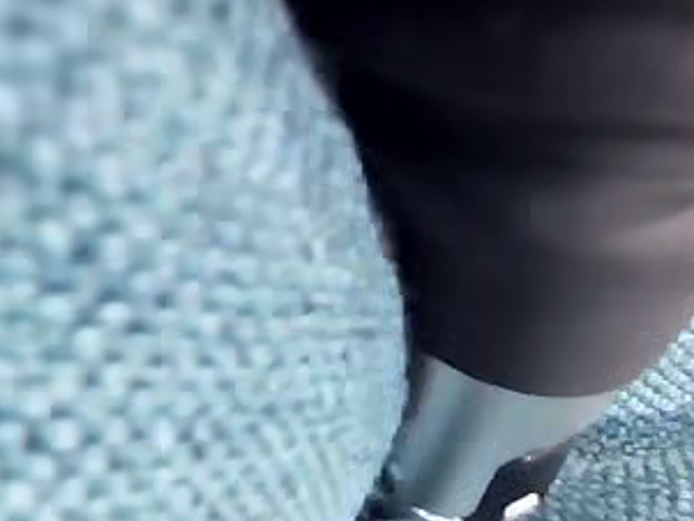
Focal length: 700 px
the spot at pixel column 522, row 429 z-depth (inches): 3
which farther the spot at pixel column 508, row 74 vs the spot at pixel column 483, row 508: spot at pixel column 483, row 508
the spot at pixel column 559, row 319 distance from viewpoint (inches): 3
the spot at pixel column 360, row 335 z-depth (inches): 3
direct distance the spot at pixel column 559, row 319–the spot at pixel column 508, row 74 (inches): 1
